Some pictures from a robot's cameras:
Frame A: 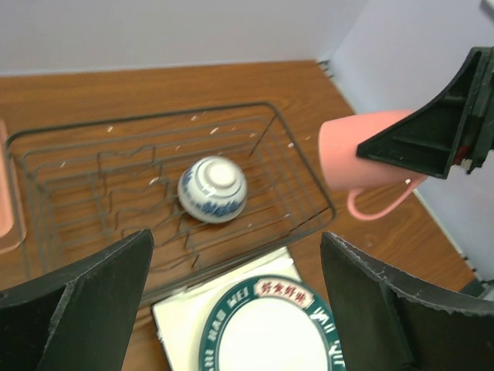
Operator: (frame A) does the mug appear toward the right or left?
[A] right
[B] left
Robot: [A] right
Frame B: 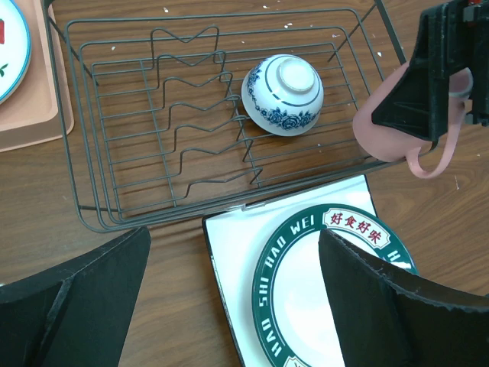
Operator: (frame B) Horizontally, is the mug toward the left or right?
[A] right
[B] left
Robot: [A] right
